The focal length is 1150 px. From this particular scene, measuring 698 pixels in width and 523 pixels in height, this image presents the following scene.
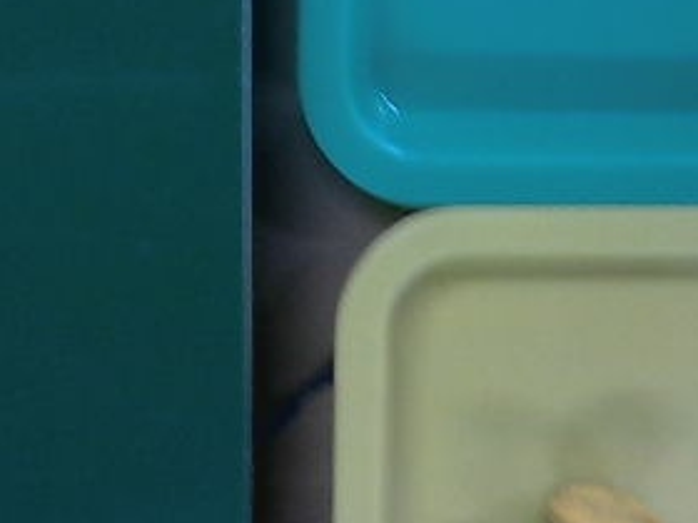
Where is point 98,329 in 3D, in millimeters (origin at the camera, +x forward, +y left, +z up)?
(276, 59, -16)

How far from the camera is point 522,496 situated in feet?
1.241

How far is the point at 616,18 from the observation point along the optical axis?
344 mm

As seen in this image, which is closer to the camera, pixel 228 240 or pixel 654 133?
pixel 228 240

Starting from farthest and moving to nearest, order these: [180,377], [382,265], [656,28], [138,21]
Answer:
[656,28] > [382,265] > [180,377] > [138,21]

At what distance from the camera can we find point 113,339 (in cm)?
27.7

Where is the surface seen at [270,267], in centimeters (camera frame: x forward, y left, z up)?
(35.1, 2.4, -0.2)

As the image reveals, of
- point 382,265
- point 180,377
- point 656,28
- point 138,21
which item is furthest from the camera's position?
point 656,28

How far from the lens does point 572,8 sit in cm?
34.2

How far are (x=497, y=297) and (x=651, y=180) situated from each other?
0.203 ft

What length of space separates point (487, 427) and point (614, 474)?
1.85 inches

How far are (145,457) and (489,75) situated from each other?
0.494 feet

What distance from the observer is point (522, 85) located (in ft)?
1.135

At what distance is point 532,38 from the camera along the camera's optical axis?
343mm

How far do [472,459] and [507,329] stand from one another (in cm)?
4.4

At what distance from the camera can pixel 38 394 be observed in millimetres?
278

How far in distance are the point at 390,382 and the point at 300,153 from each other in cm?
7.4

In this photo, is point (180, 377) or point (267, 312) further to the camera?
point (267, 312)

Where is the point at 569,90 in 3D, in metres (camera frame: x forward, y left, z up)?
(0.348, -0.067, 0.052)

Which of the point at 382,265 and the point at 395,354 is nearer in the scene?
the point at 382,265

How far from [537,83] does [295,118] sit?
7.4cm

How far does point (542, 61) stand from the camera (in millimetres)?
345

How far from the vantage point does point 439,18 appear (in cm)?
33.8
